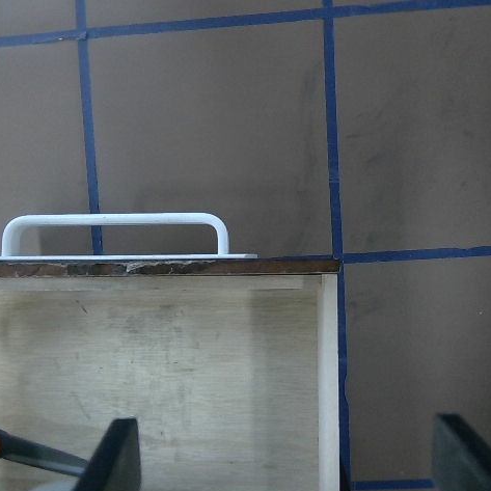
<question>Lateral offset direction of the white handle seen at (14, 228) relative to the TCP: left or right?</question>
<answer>Should be left.</answer>
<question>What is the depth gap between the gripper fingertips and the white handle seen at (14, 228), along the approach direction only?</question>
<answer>19.8 cm in the pointing direction.</answer>
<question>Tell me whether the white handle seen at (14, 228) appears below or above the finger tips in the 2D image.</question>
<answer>In the 2D image, the white handle seen at (14, 228) is above the finger tips.</answer>
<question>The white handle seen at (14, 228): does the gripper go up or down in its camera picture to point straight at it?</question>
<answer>Camera frame says up.</answer>
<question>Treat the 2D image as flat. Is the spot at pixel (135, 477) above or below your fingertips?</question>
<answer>In the 2D image, the spot at pixel (135, 477) is below the fingertips.</answer>
